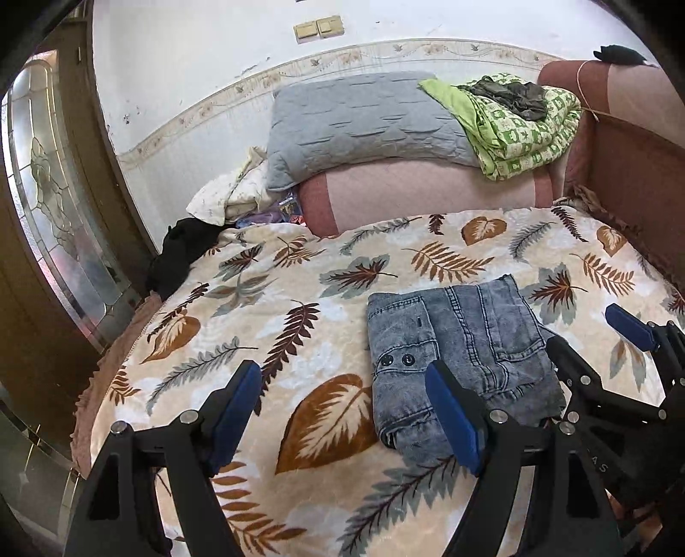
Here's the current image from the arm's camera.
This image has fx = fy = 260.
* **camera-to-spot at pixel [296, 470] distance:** 23.8cm
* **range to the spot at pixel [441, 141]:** 56.4cm
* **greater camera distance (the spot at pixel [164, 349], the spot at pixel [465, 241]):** The spot at pixel [465, 241]
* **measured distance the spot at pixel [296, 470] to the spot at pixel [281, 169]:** 70.0cm
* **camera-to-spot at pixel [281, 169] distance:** 66.4cm
